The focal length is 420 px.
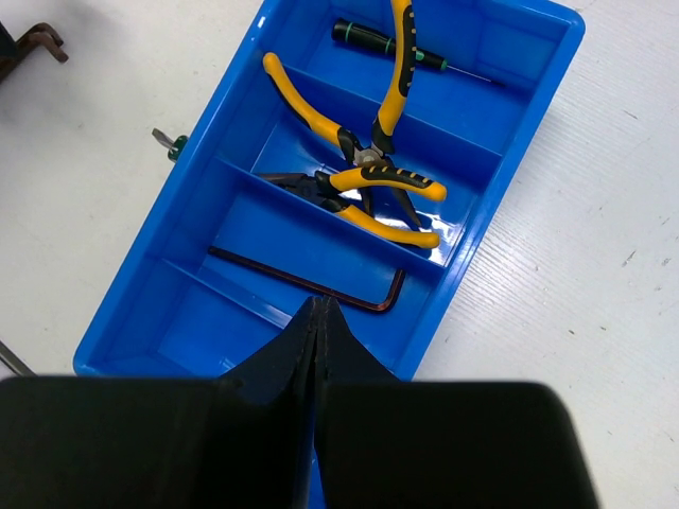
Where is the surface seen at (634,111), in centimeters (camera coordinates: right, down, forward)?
(22.6, -11.4, 31.5)

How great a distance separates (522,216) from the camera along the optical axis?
1.046 feet

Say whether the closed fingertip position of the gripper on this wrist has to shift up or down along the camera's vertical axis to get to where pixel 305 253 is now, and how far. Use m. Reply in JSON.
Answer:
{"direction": "up", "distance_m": 0.022}

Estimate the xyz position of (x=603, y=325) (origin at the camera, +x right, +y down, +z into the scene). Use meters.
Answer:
(0.193, 0.047, 0.301)

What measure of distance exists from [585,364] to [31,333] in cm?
46.6

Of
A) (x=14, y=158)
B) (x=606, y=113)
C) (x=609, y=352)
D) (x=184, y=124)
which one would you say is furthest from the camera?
(x=14, y=158)

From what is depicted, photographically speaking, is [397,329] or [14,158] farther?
[14,158]

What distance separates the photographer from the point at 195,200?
29.9 cm

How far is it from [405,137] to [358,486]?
30.1cm

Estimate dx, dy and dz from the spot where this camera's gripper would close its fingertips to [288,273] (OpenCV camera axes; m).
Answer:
(-0.035, -0.007, 0.188)

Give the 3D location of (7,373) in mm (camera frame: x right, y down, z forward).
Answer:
(-298, 101, 369)

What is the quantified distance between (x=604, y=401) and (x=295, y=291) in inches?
9.50

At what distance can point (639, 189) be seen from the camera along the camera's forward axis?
0.308 metres

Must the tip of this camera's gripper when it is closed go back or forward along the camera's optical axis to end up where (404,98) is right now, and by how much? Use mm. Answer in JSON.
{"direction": "forward", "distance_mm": 118}

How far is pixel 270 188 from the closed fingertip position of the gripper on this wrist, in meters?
0.177

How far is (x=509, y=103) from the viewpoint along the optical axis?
32.7 centimetres

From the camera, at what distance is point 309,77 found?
294 mm

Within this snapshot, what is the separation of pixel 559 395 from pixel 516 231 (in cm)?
12.4

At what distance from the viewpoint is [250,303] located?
0.325m

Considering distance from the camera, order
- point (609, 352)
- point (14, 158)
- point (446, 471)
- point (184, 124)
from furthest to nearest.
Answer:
point (14, 158) → point (184, 124) → point (609, 352) → point (446, 471)

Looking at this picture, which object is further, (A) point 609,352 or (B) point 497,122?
(B) point 497,122

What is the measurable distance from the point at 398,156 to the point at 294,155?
0.285 feet

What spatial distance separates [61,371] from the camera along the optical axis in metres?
0.365

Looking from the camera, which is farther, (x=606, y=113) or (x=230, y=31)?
(x=230, y=31)

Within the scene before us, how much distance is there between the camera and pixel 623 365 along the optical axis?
296mm

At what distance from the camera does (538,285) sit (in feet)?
1.020

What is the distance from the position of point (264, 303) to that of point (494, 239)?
7.41 inches
